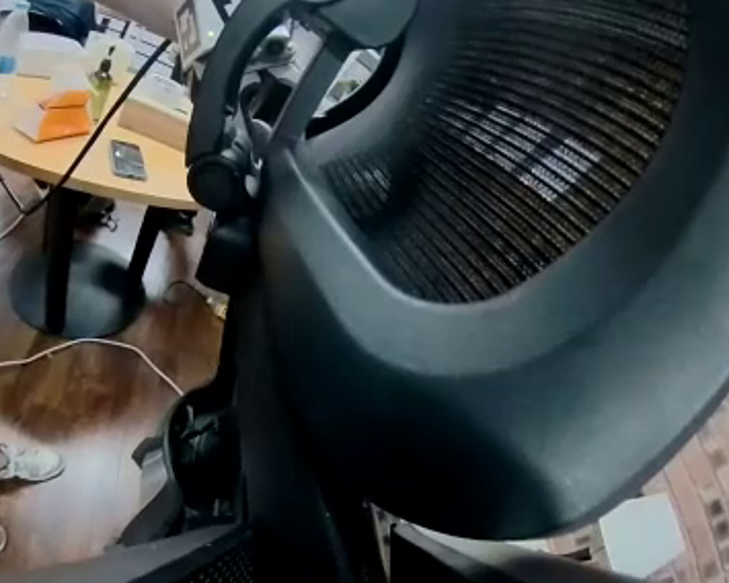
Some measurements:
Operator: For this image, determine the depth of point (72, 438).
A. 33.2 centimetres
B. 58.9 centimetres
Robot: B
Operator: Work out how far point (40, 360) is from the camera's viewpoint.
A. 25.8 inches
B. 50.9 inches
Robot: A
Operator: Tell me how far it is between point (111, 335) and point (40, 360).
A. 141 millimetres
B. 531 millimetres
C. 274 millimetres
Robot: C
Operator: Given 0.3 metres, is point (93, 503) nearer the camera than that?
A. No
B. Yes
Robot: A
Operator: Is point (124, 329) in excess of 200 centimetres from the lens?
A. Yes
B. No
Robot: B
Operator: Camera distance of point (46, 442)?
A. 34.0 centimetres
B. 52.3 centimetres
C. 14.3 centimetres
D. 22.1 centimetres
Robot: B
